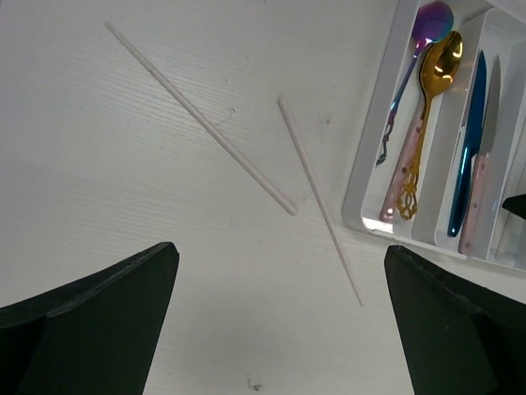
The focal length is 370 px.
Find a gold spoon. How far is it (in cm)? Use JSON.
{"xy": [425, 119], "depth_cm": 38.6}
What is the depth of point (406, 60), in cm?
38.2
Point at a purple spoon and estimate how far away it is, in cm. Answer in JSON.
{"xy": [421, 35], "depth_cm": 37.4}
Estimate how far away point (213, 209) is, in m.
0.338
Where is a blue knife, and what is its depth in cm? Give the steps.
Position in the image: (469, 137)
Endpoints: (455, 236), (485, 64)
Size in pixels = √((485 − 455)² + (236 − 64)²) = 175 px
True size ≈ 20.1 cm
Distance = focal length × true size / size in pixels = 370 × 20.1 / 175 = 42.5 cm
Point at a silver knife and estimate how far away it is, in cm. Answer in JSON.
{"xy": [487, 157], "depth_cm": 42.6}
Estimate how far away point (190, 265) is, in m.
0.334
